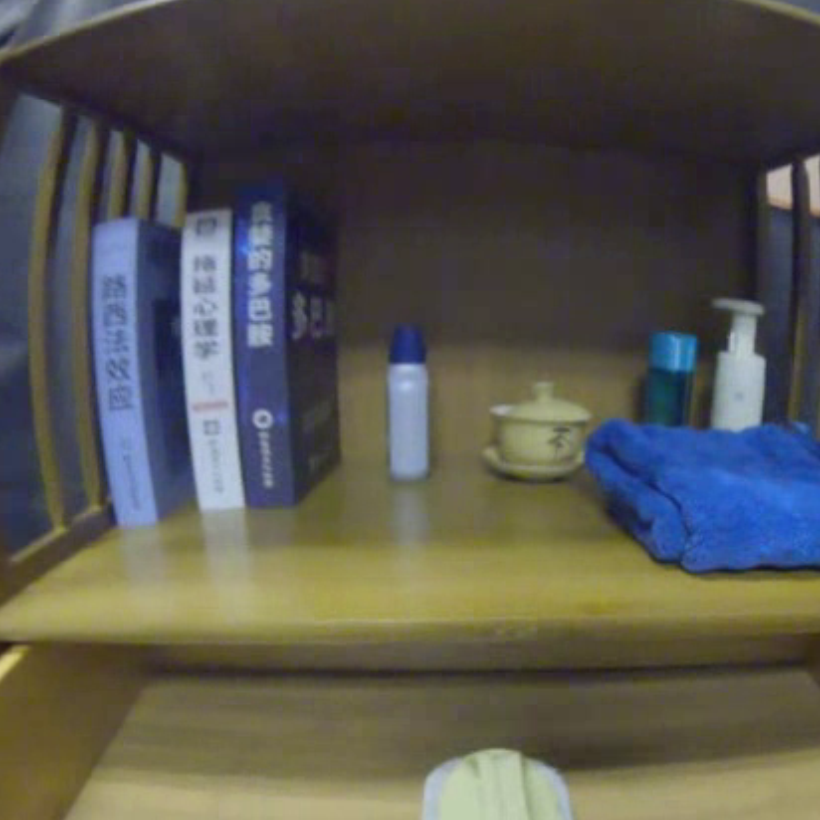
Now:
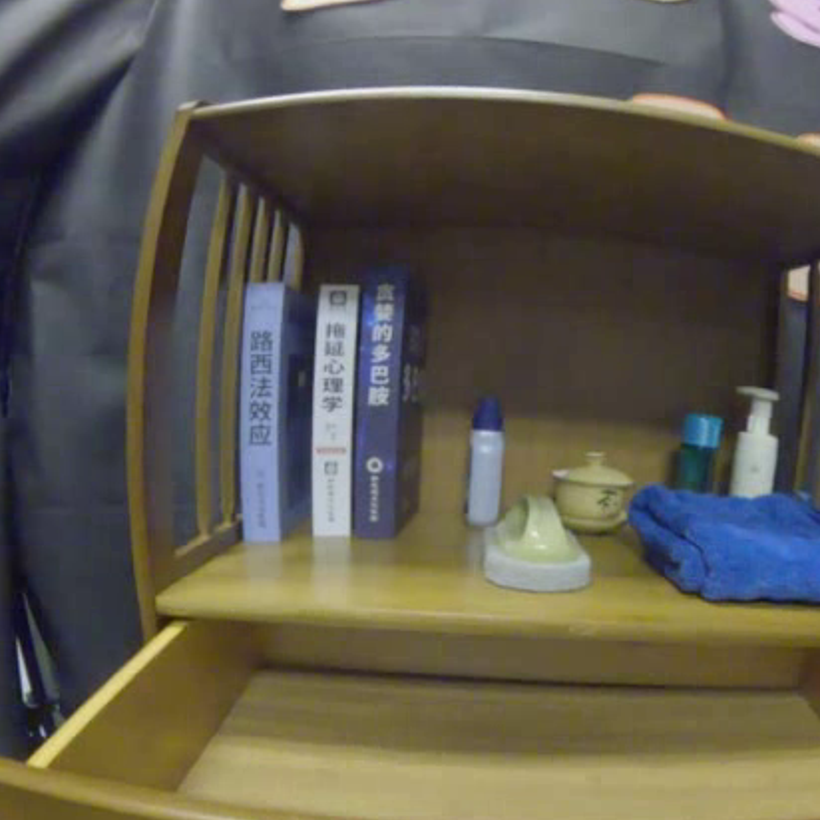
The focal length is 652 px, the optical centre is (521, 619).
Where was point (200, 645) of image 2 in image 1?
[52, 670]
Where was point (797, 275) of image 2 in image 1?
[778, 178]
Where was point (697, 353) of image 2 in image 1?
[663, 267]
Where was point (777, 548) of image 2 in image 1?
[778, 498]
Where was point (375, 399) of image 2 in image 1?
[257, 338]
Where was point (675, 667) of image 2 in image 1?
[653, 647]
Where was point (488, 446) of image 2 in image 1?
[410, 383]
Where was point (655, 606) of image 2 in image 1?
[624, 586]
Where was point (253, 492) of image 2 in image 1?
[121, 466]
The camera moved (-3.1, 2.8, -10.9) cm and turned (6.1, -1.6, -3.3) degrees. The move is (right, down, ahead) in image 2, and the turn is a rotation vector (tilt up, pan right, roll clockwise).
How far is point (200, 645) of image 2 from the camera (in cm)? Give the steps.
Same point in image 1: (52, 670)
Lens distortion: too large to triangulate
Depth by eye ≈ 40.0 cm
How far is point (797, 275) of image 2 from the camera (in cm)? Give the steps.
Same point in image 1: (778, 178)
Lens distortion: too large to triangulate
Depth by eye ≈ 61.2 cm
